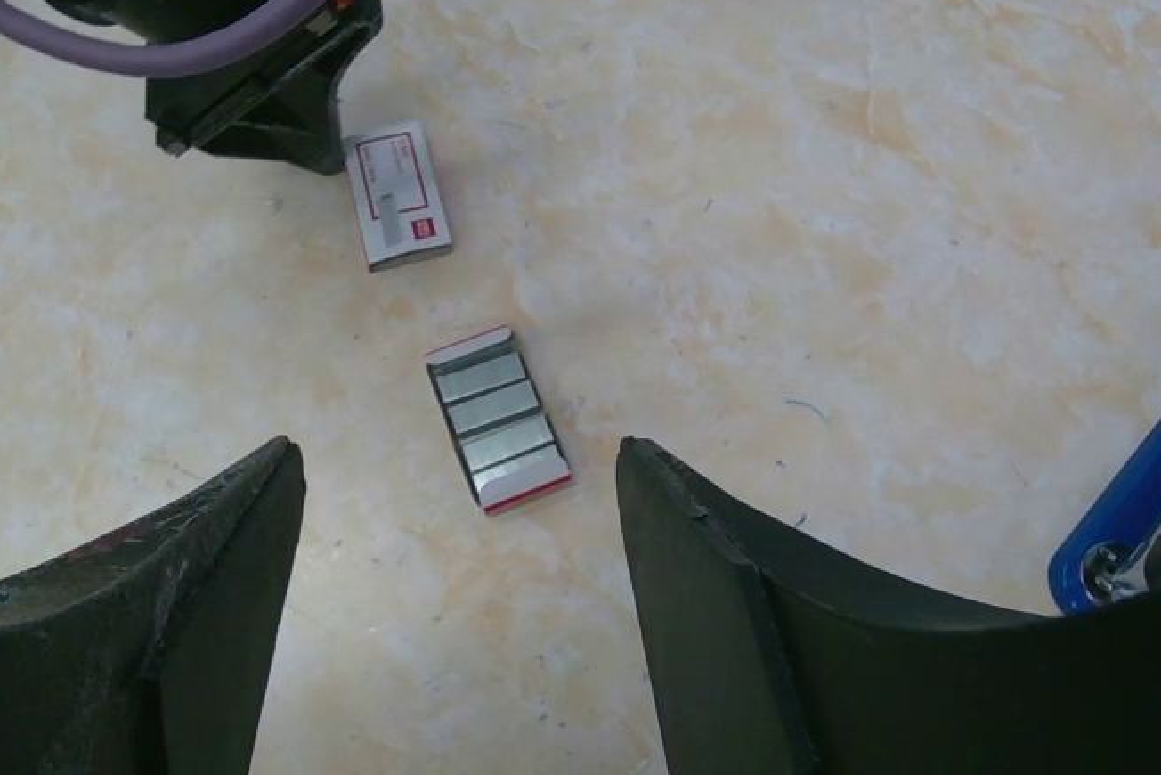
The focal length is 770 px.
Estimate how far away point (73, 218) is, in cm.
37.3
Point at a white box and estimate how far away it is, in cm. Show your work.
Pixel: (401, 214)
Edge pixels: (355, 205), (437, 185)
Apparent span = sqrt((437 - 355)**2 + (205 - 185)**2) = 84 px
Real span ~ 3.8 cm
Distance = focal length * real span / apparent span = 770 * 3.8 / 84 = 34.8 cm
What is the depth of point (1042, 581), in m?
0.30
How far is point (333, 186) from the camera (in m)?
0.37
